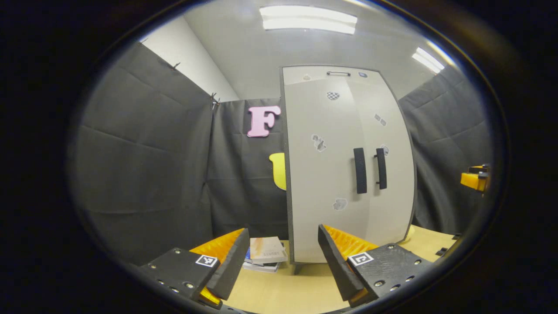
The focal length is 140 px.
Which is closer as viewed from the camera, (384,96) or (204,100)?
(384,96)

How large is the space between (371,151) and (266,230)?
1.022 m

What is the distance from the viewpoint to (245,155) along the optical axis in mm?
1169

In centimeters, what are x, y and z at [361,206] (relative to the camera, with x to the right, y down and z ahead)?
(30.4, 19.6, 42.3)

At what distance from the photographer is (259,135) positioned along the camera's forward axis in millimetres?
1228

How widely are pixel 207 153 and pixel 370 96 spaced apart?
1.258m

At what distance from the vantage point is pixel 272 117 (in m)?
1.268

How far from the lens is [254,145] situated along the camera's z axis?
3.927 feet

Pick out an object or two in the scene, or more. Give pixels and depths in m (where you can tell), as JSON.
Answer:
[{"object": "table", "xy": [279, 292]}, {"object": "pale shoe cabinet", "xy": [349, 165], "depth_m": 0.458}]

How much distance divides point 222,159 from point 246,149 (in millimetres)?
233

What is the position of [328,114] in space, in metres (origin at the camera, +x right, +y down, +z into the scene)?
(0.197, -0.202, 0.502)

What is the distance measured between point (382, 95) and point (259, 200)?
3.822 feet

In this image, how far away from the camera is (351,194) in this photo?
43.9cm

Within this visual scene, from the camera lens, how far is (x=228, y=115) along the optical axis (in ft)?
4.078

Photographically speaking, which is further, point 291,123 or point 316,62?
point 316,62

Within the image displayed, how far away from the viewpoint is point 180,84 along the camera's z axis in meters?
0.752

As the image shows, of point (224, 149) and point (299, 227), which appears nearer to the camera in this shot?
point (299, 227)

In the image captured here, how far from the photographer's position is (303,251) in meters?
0.446
